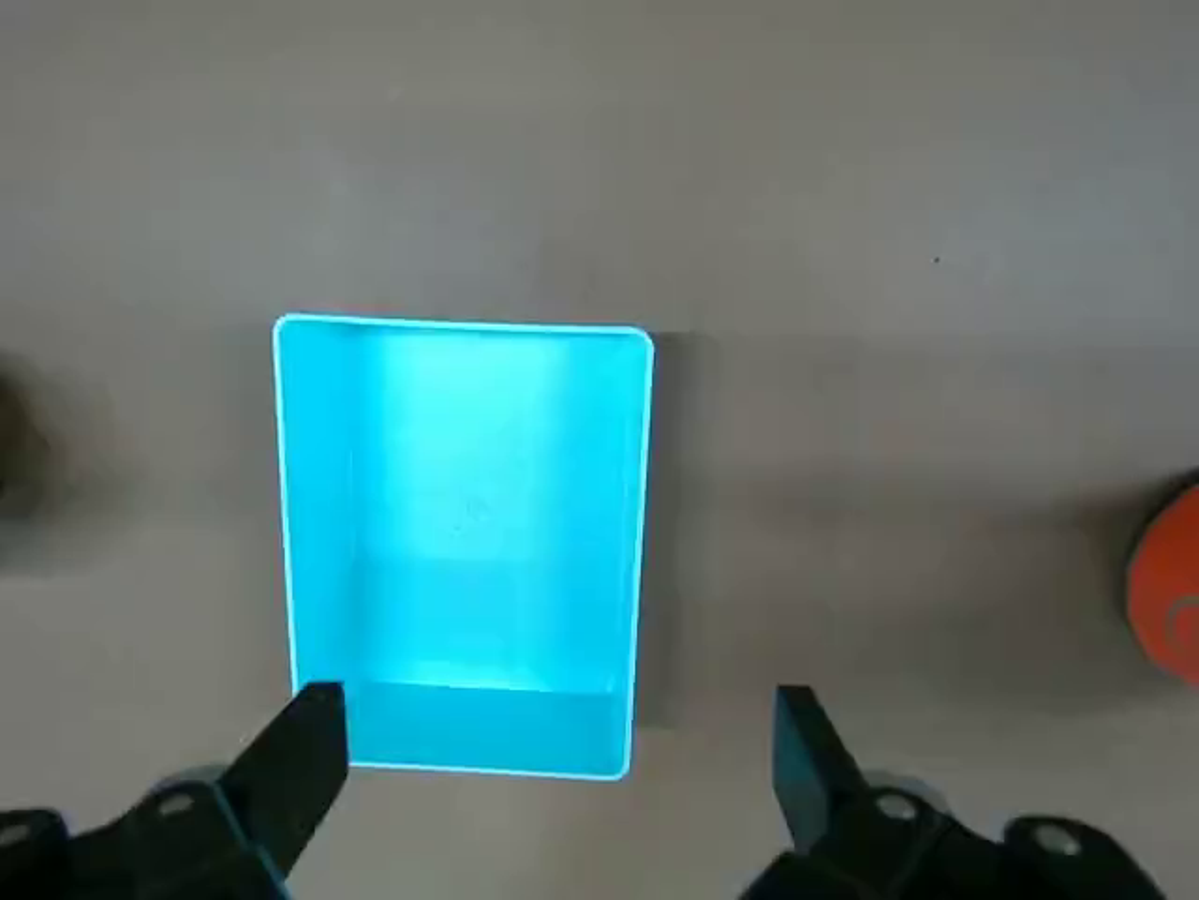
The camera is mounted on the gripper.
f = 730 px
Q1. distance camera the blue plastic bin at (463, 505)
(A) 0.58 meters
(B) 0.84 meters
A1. A

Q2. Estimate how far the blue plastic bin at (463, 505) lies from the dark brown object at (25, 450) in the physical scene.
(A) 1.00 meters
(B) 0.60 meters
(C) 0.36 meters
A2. C

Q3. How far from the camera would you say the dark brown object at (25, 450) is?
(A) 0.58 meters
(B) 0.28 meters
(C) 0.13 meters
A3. A

